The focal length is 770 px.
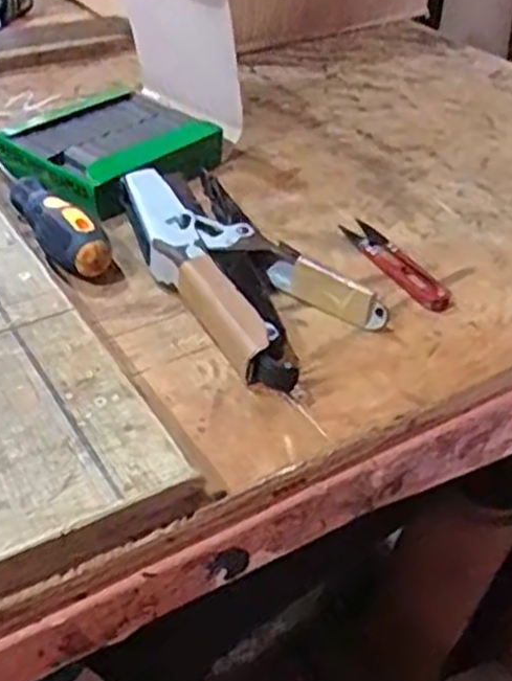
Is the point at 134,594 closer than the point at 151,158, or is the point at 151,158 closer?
the point at 134,594

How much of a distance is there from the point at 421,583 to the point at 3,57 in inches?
29.14

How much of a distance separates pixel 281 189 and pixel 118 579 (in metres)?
0.33

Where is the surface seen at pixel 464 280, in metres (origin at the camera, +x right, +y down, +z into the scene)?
(0.128, -0.037, 0.485)

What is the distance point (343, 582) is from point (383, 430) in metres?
0.64

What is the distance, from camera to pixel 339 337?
1.414 ft

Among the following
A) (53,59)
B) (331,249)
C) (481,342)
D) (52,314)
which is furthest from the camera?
(53,59)

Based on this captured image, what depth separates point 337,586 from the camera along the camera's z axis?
3.165 feet

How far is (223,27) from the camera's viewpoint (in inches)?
20.72

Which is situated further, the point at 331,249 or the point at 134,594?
the point at 331,249

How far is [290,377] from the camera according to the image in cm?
39.1

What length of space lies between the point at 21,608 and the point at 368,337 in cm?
23.0

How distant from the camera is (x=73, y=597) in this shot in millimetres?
311

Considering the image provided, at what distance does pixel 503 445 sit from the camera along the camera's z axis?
0.47 metres

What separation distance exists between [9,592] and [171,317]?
0.602 ft

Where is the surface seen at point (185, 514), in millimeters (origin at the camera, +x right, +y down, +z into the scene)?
(-30, 74, 329)

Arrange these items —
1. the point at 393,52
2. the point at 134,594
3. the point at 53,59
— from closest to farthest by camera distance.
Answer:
the point at 134,594
the point at 53,59
the point at 393,52

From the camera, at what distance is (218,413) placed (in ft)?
1.24

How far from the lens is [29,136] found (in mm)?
536

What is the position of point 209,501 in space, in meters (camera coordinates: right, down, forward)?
(-0.020, 0.070, 0.336)

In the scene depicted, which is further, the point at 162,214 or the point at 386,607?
the point at 386,607

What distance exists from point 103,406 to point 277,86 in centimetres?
46.7

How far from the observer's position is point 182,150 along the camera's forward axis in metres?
0.55
